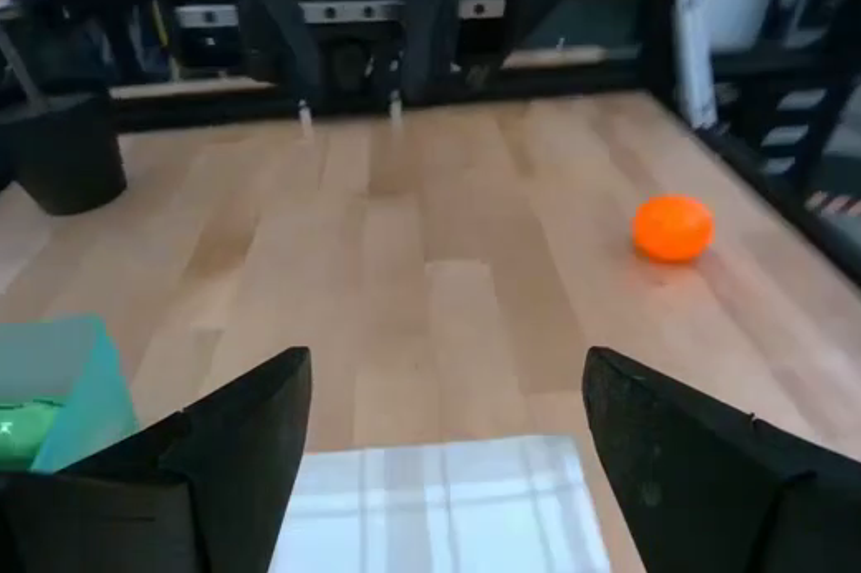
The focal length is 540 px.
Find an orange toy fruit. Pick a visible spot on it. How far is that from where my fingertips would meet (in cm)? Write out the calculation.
Where the fingertips would meet: at (451, 375), depth ≈ 11.0 cm
Orange toy fruit: at (671, 221), depth ≈ 37.0 cm
Forward = object depth - fingertip depth = 37.0 - 11.0 = 26.0 cm
Right of the fingertips ≈ 17.7 cm
Down from the fingertips ≈ -6.1 cm
Distance = sqrt(forward^2 + right^2 + down^2) = sqrt(26.0^2 + 17.7^2 + (-6.1)^2) = 32.0 cm
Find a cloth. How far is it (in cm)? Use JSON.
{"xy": [457, 507], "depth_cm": 24.4}
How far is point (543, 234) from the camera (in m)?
0.424
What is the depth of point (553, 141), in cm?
55.6
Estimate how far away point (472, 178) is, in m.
0.506
